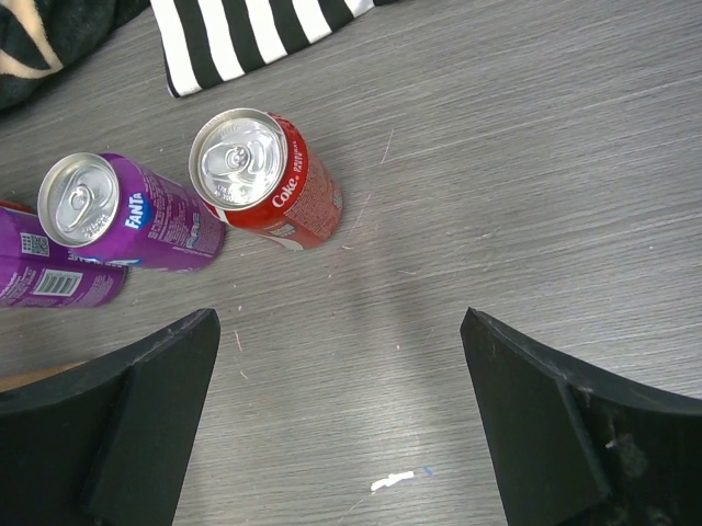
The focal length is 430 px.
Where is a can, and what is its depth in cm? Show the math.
Position in the image: (259, 178)
Edges: (217, 216), (311, 149)
Span in the image = √((311 - 217)² + (216 - 149)²) = 115 px
Actual span ≈ 6.1 cm
Depth = focal length · actual span / span in the image = 430 · 6.1 / 115 = 22.8 cm
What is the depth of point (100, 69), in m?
0.384
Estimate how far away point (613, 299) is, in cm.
27.9
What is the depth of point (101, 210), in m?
0.236
